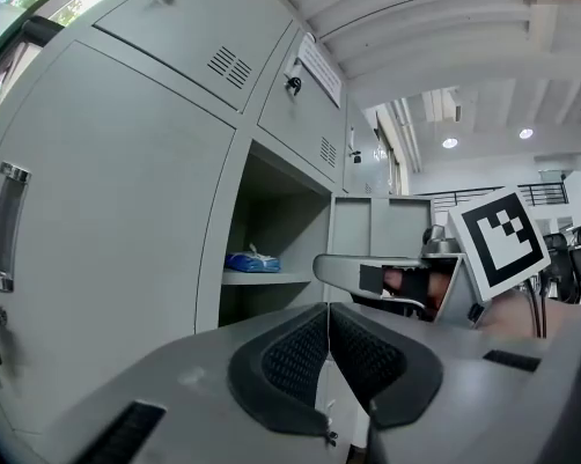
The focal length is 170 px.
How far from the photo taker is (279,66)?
0.284 m

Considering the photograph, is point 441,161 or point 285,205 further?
point 441,161

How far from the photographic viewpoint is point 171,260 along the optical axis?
0.597ft

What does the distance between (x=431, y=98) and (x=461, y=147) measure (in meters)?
2.399

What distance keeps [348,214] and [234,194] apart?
10.99 inches

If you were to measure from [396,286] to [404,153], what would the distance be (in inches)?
270.15

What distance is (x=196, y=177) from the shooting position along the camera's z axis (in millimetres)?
199

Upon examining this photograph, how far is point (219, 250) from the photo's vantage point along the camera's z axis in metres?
0.223

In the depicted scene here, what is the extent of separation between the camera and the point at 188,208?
0.195 m

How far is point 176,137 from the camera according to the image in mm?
177

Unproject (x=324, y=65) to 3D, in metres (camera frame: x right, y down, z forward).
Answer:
(0.085, -0.529, 0.410)

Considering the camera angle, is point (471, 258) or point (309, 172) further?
point (309, 172)

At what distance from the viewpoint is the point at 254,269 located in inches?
13.03

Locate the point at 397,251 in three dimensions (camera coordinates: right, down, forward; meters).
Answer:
(0.243, 0.049, 0.353)

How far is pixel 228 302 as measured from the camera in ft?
2.091

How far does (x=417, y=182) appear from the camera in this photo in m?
5.438

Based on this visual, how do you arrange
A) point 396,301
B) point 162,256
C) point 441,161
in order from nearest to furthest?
point 396,301 → point 162,256 → point 441,161

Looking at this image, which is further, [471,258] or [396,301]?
[396,301]

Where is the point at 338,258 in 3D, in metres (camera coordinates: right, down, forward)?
(0.041, 0.024, 0.148)

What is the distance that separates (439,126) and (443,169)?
189.5cm

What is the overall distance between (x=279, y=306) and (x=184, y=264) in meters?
0.375

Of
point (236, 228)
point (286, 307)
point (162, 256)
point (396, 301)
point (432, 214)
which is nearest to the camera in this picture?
point (396, 301)

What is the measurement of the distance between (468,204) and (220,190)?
257mm
